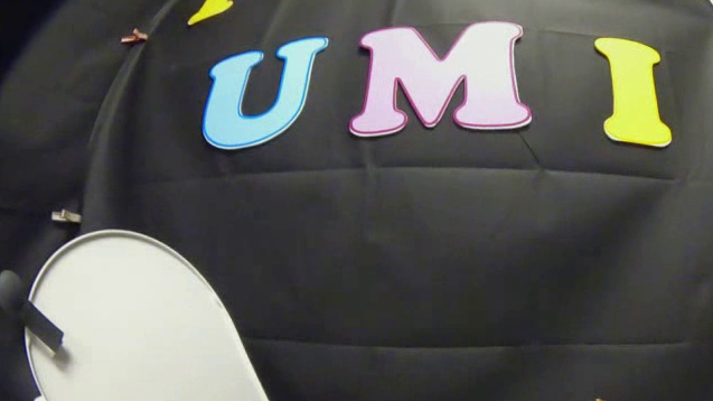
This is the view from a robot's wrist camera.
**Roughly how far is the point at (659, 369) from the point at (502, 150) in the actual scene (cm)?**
62.5 cm

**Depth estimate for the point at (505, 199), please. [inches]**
25.4 in

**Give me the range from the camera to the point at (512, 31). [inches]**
27.8 in

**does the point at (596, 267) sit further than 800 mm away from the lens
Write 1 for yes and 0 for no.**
0

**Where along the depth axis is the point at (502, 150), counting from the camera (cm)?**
66.6 cm

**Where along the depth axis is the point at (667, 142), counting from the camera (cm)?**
55.9 cm

